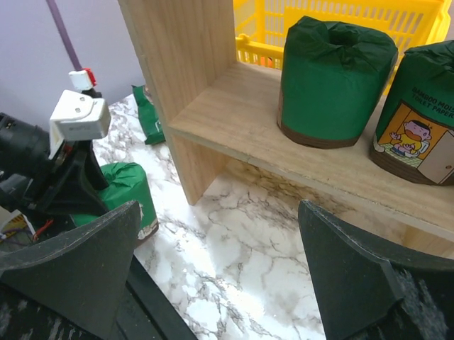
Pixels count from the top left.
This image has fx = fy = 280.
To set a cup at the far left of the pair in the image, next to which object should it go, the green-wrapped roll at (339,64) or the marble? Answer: The marble.
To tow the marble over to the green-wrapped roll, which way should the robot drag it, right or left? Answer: Right.
